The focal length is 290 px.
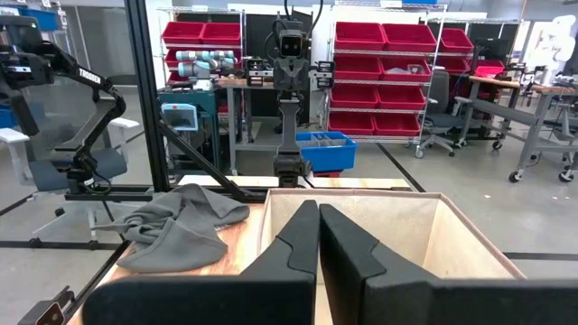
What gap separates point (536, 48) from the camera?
2.56 meters

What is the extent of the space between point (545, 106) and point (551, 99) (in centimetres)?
7.5

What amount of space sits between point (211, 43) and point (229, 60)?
435mm

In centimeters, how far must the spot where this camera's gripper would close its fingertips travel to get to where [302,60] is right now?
53.5

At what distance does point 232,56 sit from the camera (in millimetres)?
3262

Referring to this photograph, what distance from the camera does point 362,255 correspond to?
0.07 meters

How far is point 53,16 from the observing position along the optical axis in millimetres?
3075

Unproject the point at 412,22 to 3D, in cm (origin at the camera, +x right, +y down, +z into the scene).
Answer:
(138.6, -160.3, 326.8)

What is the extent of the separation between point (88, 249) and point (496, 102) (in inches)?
170.77

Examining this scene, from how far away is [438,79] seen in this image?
10.960ft

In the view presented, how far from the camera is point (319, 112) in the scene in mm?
3420

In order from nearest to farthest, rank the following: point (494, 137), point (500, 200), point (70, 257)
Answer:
point (70, 257), point (500, 200), point (494, 137)

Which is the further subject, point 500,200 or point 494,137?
point 494,137

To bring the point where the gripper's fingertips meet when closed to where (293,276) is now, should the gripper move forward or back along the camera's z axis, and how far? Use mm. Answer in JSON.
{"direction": "back", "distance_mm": 52}

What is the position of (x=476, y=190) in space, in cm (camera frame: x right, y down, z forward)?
(180.2, 24.5, 279.6)

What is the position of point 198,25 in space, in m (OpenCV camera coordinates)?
(-1.052, -1.609, 3.372)

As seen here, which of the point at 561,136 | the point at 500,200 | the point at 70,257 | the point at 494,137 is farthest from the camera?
the point at 494,137

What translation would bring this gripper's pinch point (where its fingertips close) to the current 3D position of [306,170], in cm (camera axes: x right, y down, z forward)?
(4.0, -0.2, 73.6)

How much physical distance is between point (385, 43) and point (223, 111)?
5.867 feet

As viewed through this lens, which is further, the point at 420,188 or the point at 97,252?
the point at 420,188

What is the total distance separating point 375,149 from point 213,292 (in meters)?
3.91

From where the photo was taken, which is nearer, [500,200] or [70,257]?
[70,257]

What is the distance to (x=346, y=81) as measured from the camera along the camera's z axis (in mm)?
3103

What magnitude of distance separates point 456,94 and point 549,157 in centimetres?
138.6

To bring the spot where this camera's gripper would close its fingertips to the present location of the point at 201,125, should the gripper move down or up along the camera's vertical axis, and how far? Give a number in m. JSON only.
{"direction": "up", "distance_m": 0.398}

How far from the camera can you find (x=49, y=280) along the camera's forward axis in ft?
5.38

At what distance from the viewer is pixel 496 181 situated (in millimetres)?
2986
